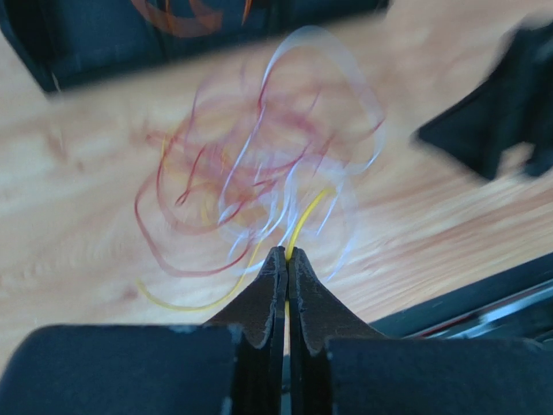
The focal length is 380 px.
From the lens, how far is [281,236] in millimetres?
423

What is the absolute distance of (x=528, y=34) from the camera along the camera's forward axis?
21.2cm

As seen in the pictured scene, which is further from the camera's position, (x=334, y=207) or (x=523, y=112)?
(x=334, y=207)

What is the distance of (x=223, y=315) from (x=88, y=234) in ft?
1.218

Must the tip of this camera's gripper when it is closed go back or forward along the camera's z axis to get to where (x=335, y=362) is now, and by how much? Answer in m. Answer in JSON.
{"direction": "back", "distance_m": 0.116}

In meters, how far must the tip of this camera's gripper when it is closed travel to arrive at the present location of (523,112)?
0.190

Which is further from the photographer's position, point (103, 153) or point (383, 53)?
point (383, 53)

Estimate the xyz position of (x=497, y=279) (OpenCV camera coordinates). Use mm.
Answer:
(275, 89, 450)

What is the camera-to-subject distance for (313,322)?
7.7 cm

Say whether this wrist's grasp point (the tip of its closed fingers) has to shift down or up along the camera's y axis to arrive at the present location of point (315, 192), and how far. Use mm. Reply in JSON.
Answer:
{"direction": "up", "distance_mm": 37}

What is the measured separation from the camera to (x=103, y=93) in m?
0.415

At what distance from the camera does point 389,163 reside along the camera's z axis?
1.453 feet

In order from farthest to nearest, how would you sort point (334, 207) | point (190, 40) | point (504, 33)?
1. point (504, 33)
2. point (334, 207)
3. point (190, 40)

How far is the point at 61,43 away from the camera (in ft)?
1.345

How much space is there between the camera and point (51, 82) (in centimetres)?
36.4

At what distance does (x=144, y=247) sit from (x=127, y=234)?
0.023 m

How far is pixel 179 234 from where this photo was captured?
0.412 meters

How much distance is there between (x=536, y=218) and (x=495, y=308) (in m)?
0.128

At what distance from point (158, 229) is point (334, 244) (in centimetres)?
19.7

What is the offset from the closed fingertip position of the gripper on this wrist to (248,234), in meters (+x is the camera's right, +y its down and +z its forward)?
(-0.036, 0.010, 0.271)

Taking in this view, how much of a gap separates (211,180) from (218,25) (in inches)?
6.47

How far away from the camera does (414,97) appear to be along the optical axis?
0.452 metres

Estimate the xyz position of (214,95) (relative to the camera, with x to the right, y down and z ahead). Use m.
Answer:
(-0.070, -0.127, 0.427)

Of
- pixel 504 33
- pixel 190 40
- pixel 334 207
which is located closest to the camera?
pixel 190 40

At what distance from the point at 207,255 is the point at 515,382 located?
39.8cm

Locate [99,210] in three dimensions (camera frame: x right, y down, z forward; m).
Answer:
(-0.189, 0.003, 0.406)
